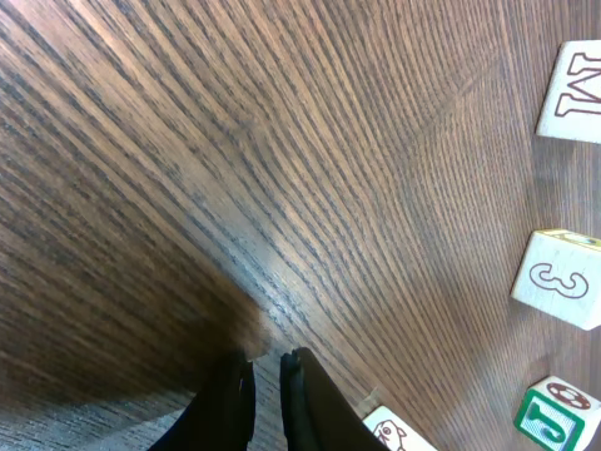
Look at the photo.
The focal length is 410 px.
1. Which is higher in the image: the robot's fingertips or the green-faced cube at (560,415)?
the robot's fingertips
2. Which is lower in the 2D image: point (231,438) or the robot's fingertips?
point (231,438)
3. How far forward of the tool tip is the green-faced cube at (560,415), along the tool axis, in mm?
83
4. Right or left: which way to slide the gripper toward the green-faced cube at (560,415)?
right
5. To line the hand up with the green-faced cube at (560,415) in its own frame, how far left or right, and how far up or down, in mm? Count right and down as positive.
(160, 119)
